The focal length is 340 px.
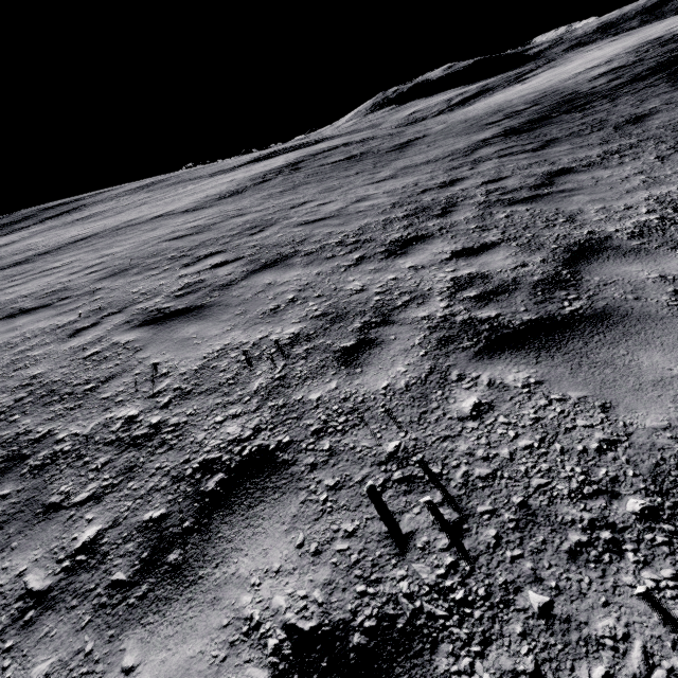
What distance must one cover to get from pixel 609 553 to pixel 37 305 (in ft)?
28.4

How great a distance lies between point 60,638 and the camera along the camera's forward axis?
58.7 inches

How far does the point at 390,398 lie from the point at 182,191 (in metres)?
29.4

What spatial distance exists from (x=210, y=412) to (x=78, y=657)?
1.39 metres

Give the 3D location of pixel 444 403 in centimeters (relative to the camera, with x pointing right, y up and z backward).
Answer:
(67, -41, -216)

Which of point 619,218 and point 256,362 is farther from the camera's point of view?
point 619,218

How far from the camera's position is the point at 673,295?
262cm

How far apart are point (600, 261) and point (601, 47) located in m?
38.3

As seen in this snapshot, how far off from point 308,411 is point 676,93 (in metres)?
14.8

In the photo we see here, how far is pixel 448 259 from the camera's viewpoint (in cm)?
414

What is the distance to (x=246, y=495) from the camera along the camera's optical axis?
6.23 ft

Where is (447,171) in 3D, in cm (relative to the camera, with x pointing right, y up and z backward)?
(301, 465, -939)

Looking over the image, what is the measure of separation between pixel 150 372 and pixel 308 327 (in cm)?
158

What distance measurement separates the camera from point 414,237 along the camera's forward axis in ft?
16.7

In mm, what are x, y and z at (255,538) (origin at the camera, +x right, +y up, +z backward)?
(-412, -990, -1681)

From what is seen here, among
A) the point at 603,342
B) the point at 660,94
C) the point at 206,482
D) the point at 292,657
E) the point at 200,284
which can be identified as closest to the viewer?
the point at 292,657

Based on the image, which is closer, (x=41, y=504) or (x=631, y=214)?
(x=41, y=504)

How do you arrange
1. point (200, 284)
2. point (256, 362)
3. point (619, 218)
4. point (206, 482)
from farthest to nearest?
point (200, 284), point (619, 218), point (256, 362), point (206, 482)

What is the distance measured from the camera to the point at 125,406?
2.88 meters

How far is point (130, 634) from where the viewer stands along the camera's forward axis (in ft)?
4.75

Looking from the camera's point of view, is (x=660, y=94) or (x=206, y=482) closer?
(x=206, y=482)

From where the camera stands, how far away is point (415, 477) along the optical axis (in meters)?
1.77

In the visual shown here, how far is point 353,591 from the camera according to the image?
141 centimetres
